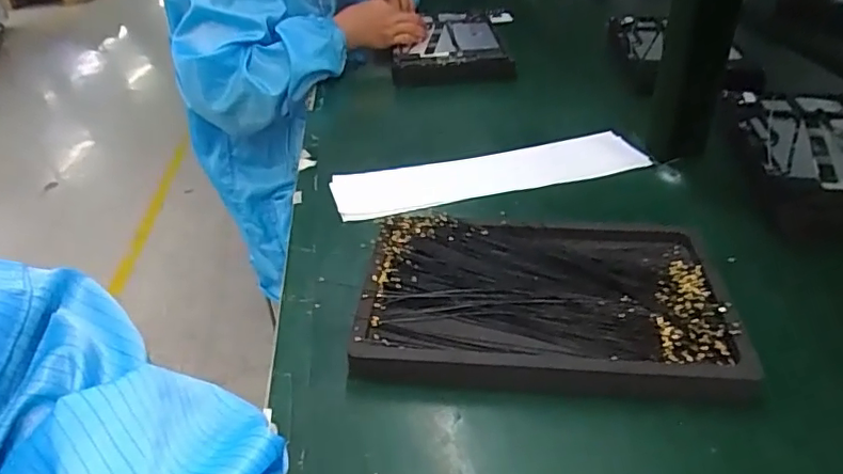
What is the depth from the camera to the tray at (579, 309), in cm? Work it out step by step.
Edges: (349, 337), (759, 358)
True size across the line of sight: about 28.7 cm
Size in the image = sqrt((759 - 349)^2 + (358 - 337)^2) = 411 px
Focal length: about 590 px
Distance from the camera = focal length * true size / size in the image = 590 * 28.7 / 411 = 41.2 cm
